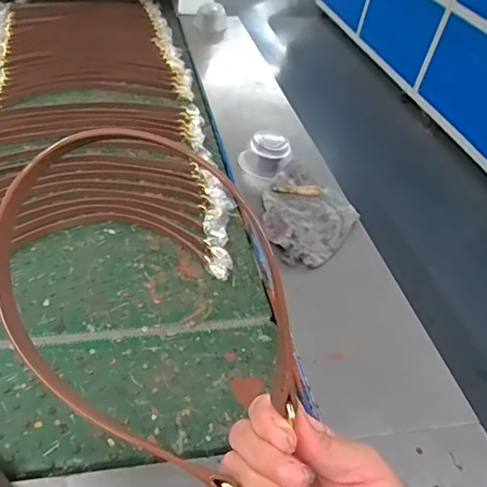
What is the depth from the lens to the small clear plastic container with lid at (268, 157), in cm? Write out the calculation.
Opposite edges: (279, 134), (252, 174)
Physical size across the view: about 10.0 cm
Size in pixels = sqrt((279 - 252)^2 + (174 - 134)^2) = 48 px
Focal length: about 480 px
Depth = focal length * physical size / size in pixels = 480 * 10.0 / 48 = 100.0 cm
